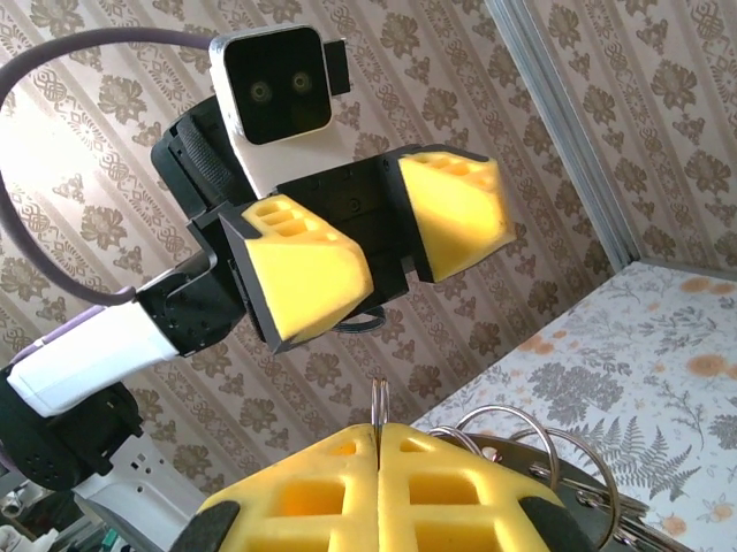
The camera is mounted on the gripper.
Query: Guess how far the spot at pixel (122, 123) is from the lens. Round it.
Result: The depth is 67cm.
Query: Report the depth value at the spot at pixel (395, 478). Round it.
Result: That's 7cm.
Query: How far from the camera would you say the spot at pixel (568, 530) is? Round it.
Result: I'd say 6cm.
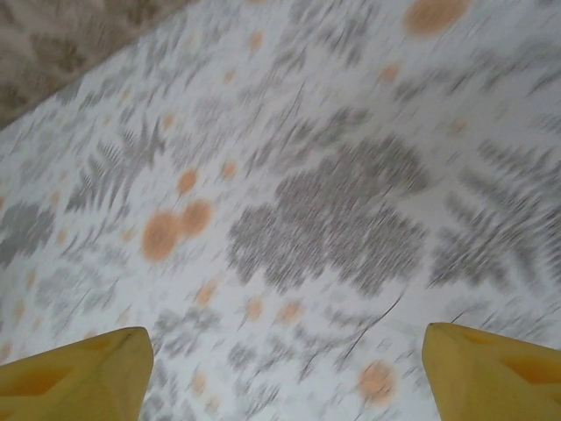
Query: Guess how far the spot at pixel (374, 17) is from the lens. Round it.
Result: The depth is 27cm.
Query: Report the depth value at the spot at pixel (256, 129). Round it.
Result: That's 29cm.
Query: How far from the camera would you say the spot at pixel (410, 76) is? Round it.
Result: I'd say 24cm.
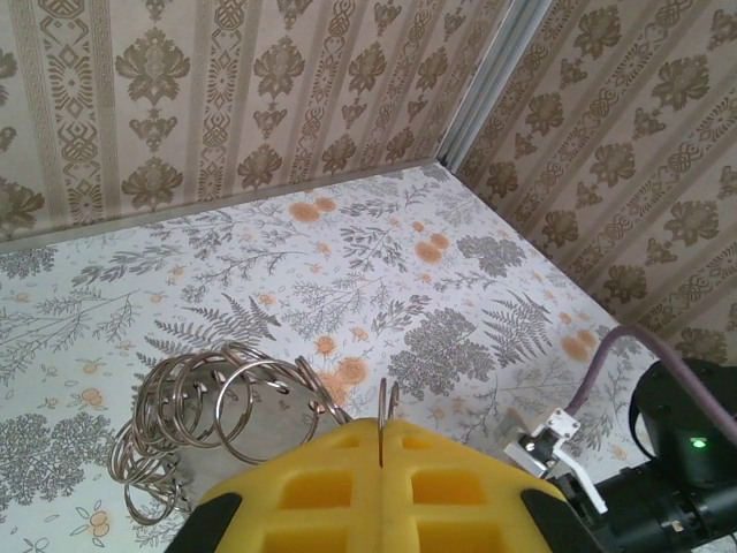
Query: Guess how far the spot at pixel (291, 242) is from the lens. Round it.
Result: The depth is 56cm.
Query: Report the depth value at the spot at pixel (232, 181). Round it.
Result: That's 59cm.
Query: How far from the camera would you say the spot at pixel (129, 368) is? Round it.
Result: I'd say 38cm.
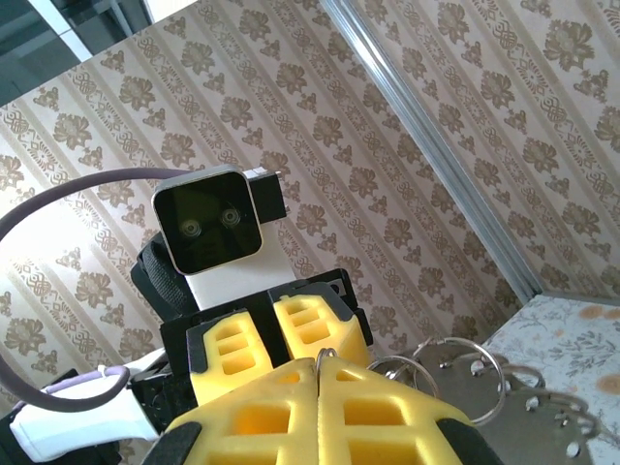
Query: Guess how far the spot at pixel (433, 220) is from the lens. Round it.
Result: The depth is 86cm.
Query: Report the depth value at the spot at pixel (32, 429). Round it.
Result: That's 34cm.
Query: How far from the camera would you say the spot at pixel (272, 29) is? Round it.
Result: I'd say 81cm.
